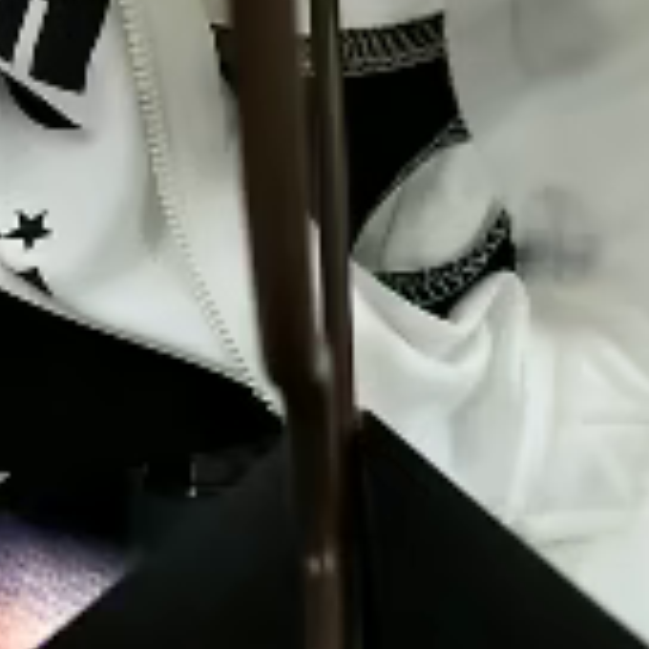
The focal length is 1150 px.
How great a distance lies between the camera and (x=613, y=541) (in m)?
0.282

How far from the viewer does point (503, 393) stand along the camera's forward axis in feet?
0.819

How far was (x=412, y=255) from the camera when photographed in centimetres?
25.3

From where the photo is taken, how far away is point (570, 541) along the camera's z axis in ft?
0.899

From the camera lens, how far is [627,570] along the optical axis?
283 mm
